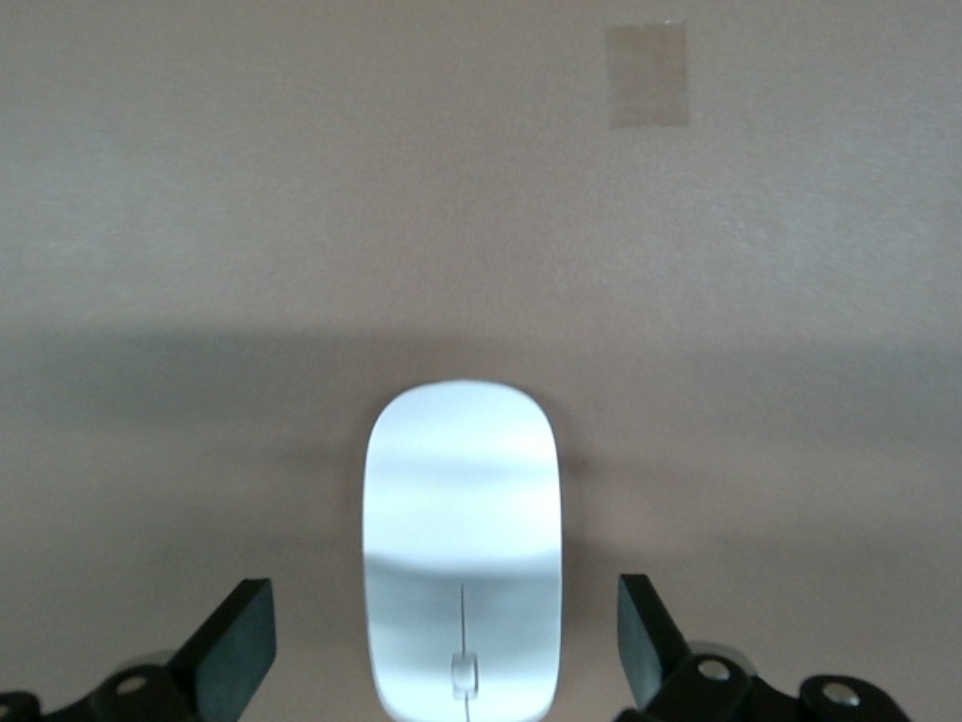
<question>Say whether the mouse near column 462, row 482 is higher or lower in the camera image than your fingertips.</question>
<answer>higher</answer>
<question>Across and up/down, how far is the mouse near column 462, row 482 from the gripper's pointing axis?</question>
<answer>right: 3 millimeters and up: 27 millimeters</answer>
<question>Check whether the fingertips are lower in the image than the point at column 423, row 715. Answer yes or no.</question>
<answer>no</answer>
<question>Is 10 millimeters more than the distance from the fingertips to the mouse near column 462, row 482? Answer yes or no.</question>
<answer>no</answer>
